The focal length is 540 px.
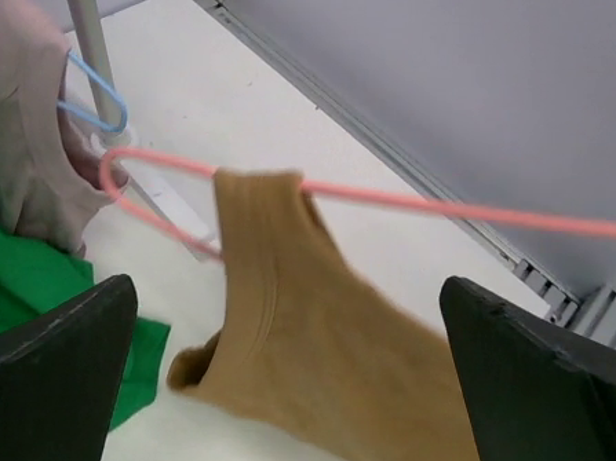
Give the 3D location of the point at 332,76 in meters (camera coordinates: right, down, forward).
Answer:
(0.037, -0.233, 0.808)

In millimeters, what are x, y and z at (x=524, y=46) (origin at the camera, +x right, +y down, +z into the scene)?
(235, -200, 581)

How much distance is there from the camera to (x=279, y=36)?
83.8 centimetres

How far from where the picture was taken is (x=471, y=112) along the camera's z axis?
2.212 feet

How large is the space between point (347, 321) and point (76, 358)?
13.9 cm

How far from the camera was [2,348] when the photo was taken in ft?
0.305

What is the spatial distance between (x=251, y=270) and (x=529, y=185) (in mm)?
546

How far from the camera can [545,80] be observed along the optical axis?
1.927ft

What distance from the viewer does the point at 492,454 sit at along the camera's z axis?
119 millimetres

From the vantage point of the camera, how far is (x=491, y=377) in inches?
4.71

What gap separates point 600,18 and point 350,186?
323mm

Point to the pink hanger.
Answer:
(477, 216)

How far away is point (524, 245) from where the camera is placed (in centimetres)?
71.4

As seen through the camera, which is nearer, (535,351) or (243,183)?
(535,351)

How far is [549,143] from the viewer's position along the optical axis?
62.8cm

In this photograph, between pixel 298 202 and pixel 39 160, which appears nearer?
pixel 298 202

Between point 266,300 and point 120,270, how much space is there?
1.230 feet

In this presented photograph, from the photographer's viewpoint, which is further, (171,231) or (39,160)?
(171,231)
